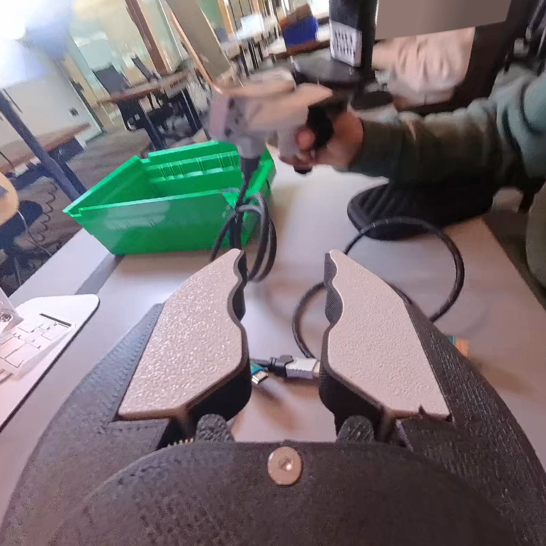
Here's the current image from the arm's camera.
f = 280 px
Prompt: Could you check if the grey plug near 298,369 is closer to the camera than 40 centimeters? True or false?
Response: true

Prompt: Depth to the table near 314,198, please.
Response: roughly 50.0 centimeters

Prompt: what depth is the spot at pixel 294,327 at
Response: roughly 30.0 centimeters

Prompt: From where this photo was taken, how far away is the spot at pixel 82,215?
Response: roughly 46.0 centimeters

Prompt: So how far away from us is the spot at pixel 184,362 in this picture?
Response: roughly 7.4 centimeters

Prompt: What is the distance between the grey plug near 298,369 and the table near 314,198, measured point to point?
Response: roughly 33.4 centimeters

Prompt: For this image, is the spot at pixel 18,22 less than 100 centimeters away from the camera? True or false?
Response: true

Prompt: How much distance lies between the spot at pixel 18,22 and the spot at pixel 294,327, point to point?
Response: roughly 78.2 centimeters

